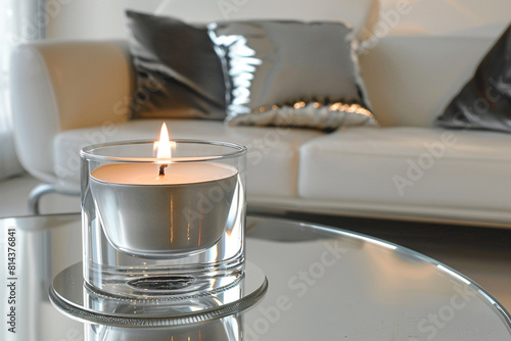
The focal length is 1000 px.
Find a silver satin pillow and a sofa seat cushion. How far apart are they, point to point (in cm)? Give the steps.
Silver satin pillow: at (290, 74), depth ~ 279.4 cm
Sofa seat cushion: at (258, 142), depth ~ 254.5 cm
Offset across the image ~ 21.8 cm
Depth offset = 279.4 - 254.5 = 24.9 cm
Straight-line distance = sqrt(offset across the image**2 + depth offset**2) = sqrt(21.8**2 + 24.9**2) = 33.1 cm
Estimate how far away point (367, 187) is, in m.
2.518
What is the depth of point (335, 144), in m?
2.533
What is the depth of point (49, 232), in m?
1.759
